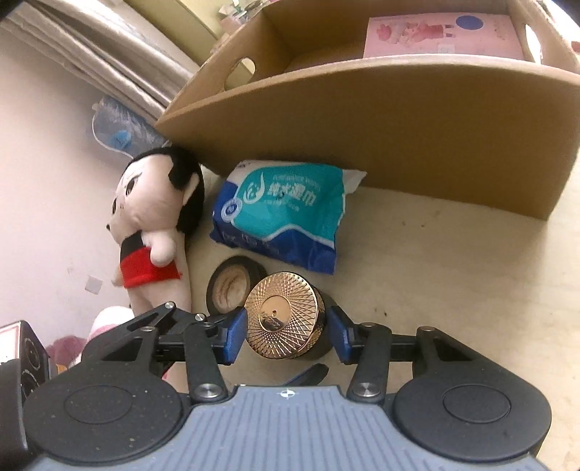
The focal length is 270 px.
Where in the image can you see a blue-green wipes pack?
(286, 210)

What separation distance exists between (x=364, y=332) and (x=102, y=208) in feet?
4.29

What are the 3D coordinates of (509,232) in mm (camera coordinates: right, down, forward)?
(136, -9, 126)

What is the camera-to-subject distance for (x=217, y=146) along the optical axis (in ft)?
0.75

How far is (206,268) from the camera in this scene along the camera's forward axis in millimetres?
261

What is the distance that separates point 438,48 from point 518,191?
181mm

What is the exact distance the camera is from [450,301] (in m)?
0.13

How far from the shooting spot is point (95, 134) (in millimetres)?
862

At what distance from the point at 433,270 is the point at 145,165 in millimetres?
262

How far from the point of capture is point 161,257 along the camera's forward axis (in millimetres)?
217

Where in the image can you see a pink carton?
[435,32]

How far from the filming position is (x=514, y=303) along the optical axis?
0.11 m

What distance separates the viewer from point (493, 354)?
0.11 metres

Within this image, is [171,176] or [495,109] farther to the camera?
[171,176]

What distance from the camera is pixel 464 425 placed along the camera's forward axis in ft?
0.12

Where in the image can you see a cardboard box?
(398, 126)

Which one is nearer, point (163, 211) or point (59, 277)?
point (163, 211)

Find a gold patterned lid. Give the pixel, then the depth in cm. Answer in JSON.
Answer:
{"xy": [281, 313], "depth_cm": 12.9}

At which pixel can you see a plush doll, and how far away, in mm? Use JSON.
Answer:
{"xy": [155, 210], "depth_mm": 231}

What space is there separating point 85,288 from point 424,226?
4.668ft

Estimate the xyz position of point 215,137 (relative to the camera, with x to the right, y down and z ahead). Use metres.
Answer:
(-0.064, -0.095, 0.215)

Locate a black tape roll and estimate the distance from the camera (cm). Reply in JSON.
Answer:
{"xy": [231, 267], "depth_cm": 21.4}

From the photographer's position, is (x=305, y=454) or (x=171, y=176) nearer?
(x=305, y=454)
